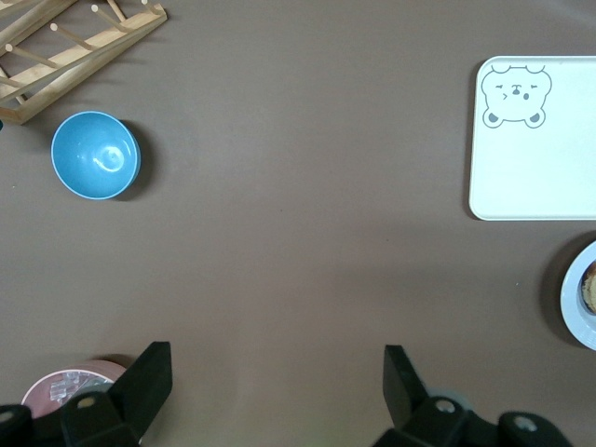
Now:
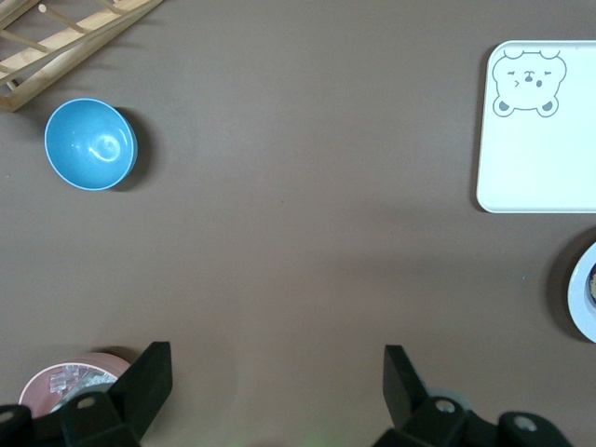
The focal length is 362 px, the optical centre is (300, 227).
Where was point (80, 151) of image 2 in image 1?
[85, 162]
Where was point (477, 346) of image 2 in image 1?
[473, 352]
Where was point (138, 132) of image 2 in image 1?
[141, 144]
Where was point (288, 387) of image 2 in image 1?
[287, 395]
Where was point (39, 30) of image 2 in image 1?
[49, 47]
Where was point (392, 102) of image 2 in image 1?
[386, 115]
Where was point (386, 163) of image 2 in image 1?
[381, 172]
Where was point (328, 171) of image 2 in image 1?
[325, 181]
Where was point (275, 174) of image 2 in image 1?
[273, 184]
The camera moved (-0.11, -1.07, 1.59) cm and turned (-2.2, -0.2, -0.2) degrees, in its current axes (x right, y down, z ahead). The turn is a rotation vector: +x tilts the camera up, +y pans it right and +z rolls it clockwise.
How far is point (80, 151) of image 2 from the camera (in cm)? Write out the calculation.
Same point in image 1: (85, 162)
Lens distortion: small
Without the rotation = (85, 162) rotated by (2.2, 0.2, 0.2) degrees = (85, 147)
Disparity in x = 85 - 80 = 5 px, too small to triangulate
Depth ~ 56.5 cm
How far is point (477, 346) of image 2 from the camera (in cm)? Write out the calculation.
Same point in image 1: (473, 352)
Lens distortion: small
Without the rotation = (473, 352) rotated by (2.2, 0.2, 0.2) degrees = (472, 337)
Disparity in y = 337 - 346 = -9 px, too small to triangulate
Depth ~ 64.5 cm
